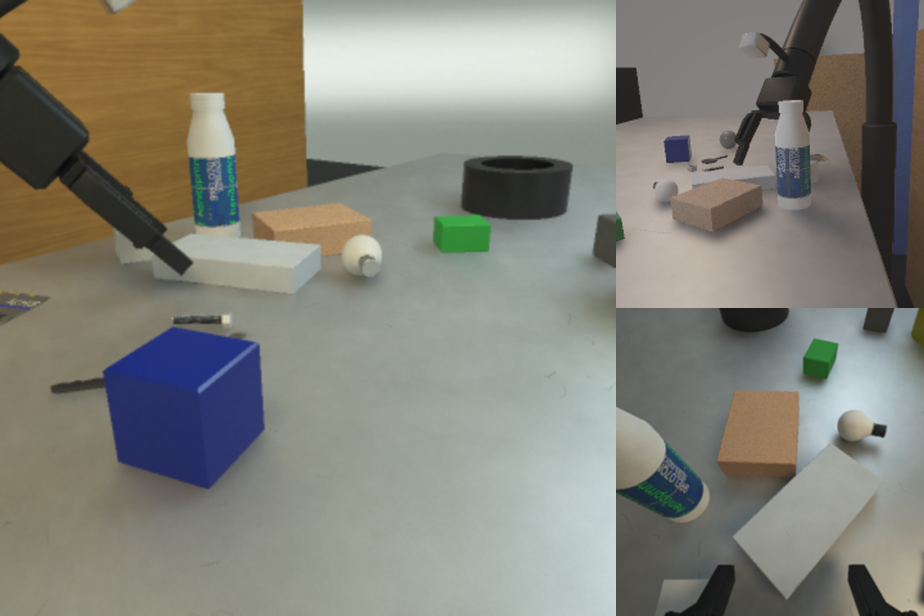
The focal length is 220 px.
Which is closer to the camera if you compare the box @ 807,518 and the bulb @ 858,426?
The box.
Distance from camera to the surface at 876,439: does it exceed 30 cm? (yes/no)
No.
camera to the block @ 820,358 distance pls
Roughly 26.0 cm.
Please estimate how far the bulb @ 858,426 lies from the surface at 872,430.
Roughly 1.7 cm.
